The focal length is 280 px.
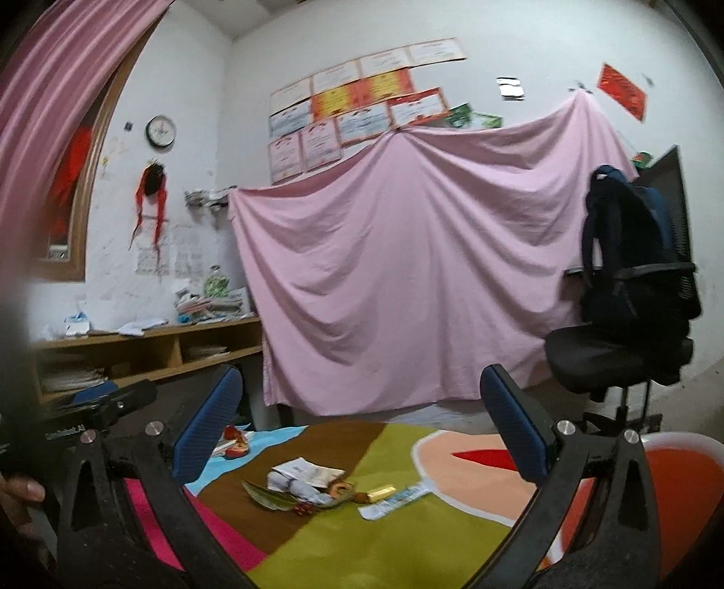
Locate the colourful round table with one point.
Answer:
(407, 539)

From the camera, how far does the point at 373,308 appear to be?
43.09 inches

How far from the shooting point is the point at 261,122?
4.505 ft

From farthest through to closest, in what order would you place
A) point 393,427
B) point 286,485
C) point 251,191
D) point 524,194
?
point 251,191, point 524,194, point 393,427, point 286,485

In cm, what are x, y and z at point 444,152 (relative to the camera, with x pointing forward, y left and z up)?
(101.5, -36.1, 56.7)

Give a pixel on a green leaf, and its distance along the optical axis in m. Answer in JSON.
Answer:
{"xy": [267, 501], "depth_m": 0.201}

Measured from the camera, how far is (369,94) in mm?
1141

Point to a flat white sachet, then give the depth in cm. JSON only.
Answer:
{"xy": [394, 499], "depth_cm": 21.9}

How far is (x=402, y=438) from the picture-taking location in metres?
0.339

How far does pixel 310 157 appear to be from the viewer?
1246 mm

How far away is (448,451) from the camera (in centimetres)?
28.3

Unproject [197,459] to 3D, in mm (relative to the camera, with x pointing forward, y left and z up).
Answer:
(62, 48, -51)

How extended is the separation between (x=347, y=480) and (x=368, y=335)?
84.0 centimetres

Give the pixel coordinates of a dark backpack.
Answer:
[634, 290]

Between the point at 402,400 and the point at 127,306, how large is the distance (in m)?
1.241

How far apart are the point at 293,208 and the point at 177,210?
0.648 meters

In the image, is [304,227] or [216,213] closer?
[304,227]

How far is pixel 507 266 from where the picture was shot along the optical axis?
3.056 ft

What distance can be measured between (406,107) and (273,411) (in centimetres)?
164.1

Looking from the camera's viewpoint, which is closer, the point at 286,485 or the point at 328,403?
the point at 286,485

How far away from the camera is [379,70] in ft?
3.683
